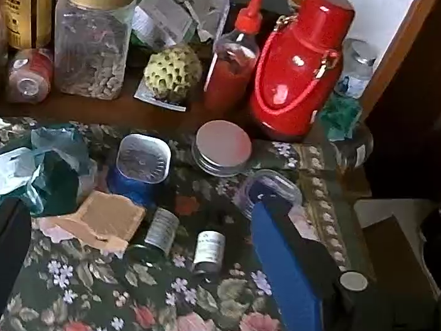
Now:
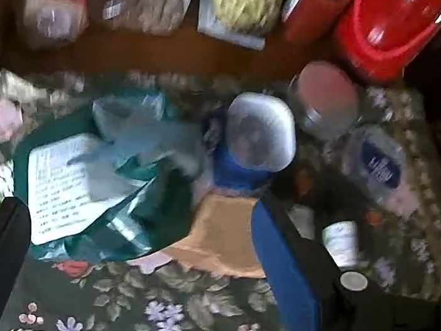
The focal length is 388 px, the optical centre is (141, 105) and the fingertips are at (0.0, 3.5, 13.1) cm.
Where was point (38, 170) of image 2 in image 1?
out of view
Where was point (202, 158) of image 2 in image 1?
[86, 163]
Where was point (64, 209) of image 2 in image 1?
[0, 182]
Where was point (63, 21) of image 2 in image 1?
[34, 85]
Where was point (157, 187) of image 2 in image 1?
[46, 170]
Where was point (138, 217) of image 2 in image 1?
[36, 187]
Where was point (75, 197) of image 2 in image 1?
[7, 175]
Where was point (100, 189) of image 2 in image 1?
[21, 172]
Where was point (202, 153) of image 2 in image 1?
[88, 160]
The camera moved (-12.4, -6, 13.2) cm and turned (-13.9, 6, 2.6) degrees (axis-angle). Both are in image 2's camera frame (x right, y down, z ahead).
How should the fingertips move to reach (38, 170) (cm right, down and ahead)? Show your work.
Same point in image 1: out of view, so can't triangulate
Estimated depth ≈ 22.7 cm
Right of the camera ≈ -6.2 cm
Down from the camera ≈ 3.9 cm
From the fingertips = (right, down, depth) − fingertips = (-6.2, 3.9, 22.7) − (0.0, 3.5, 13.1) = (-6.2, 0.4, 9.6) cm
If I closed now, would that point be between the fingertips? no
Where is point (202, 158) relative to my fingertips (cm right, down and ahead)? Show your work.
Same point in image 1: (86, 163)
Lens distortion: small
Corrected for the turn = (86, 163) rotated by (13.9, -6, -2.6) degrees = (45, 72)
Disparity in x = 45 − 202 = -157 px
Pixels from centre = 45 − 141 = -96 px
Depth = (focal length × move right − pixels from centre × move ahead) ÷ disparity = (388 × (-12.4) − (-96) × 13.2) ÷ (-157) = (-4811.2 − (-1267.2)) ÷ (-157) = -3544 ÷ (-157) = 22.6 cm
Right of the camera = (x − centre x) × depth ÷ focal length = (202 − 141) × 22.6 ÷ 388 = 3.6 cm
Down from the camera = (y − centre y) × depth ÷ focal length = (158 − 105) × 22.6 ÷ 388 = 3.1 cm
From the fingertips = (right, down, depth) − fingertips = (3.6, 3.1, 22.6) − (0.0, 3.5, 13.1) = (3.6, -0.4, 9.5) cm
If I closed now, would that point be between the fingertips? no
